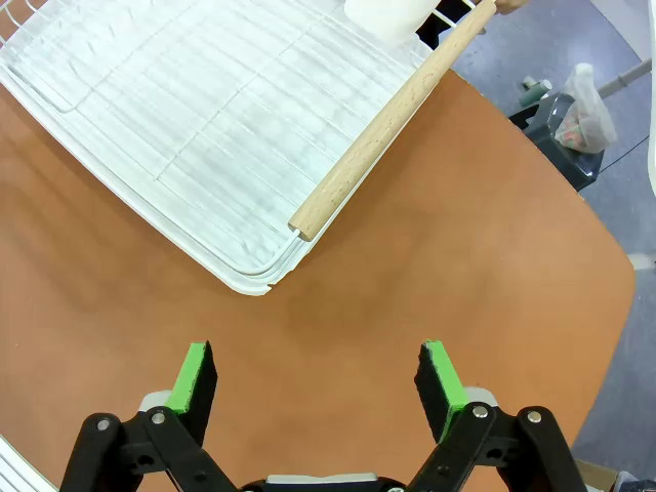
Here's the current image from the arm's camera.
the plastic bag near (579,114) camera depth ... 0.802m
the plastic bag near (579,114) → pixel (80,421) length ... 1.180m
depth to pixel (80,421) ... 0.242m
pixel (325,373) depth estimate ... 0.285m
